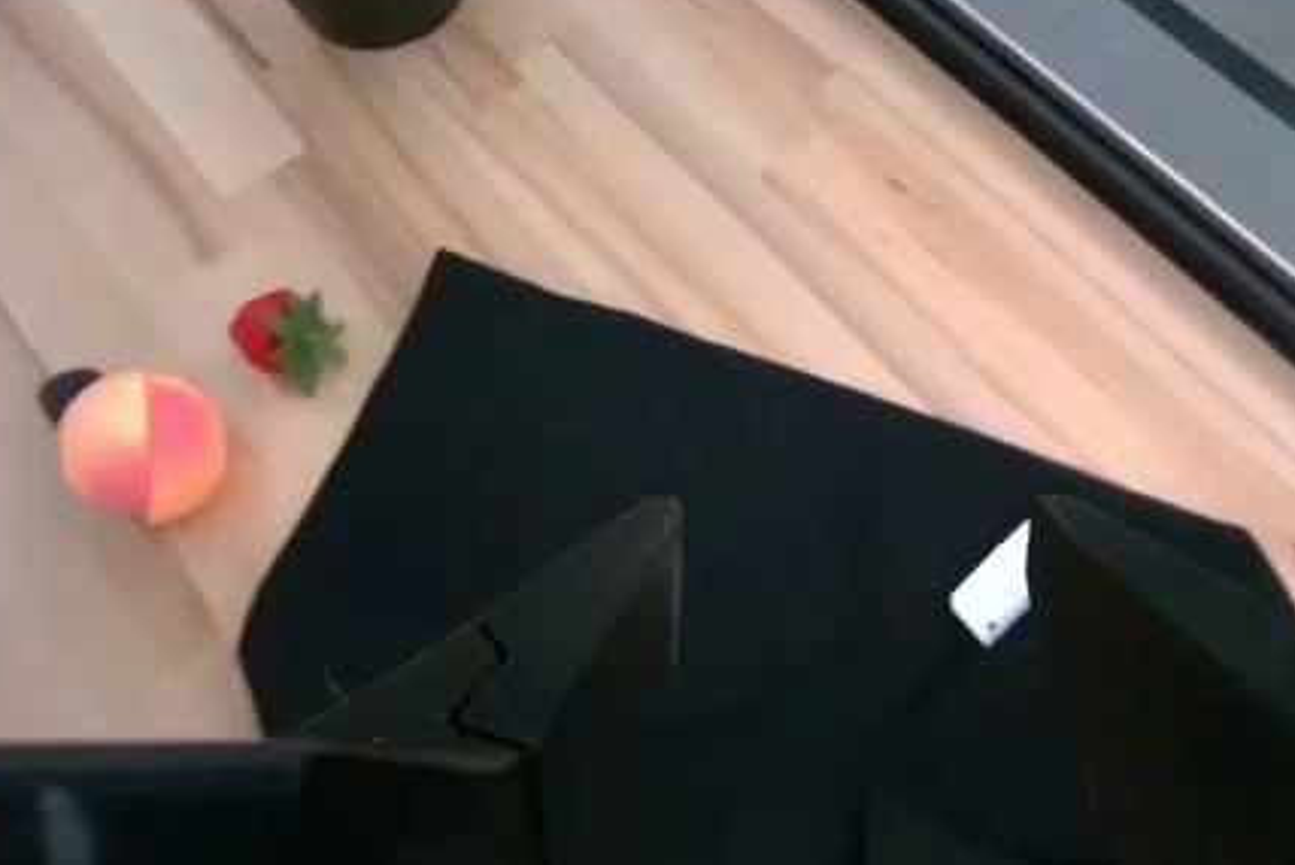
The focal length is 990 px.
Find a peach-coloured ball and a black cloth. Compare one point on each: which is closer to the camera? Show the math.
Peach-coloured ball: at (141, 426), depth ≈ 33.4 cm
Black cloth: at (553, 408), depth ≈ 38.9 cm
Comparison: 33.4 < 38.9
Closer to the camera: peach-coloured ball
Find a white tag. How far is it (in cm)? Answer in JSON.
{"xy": [990, 593], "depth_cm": 36.3}
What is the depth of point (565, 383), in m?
0.39
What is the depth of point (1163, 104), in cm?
157.6
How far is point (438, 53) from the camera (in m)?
0.47
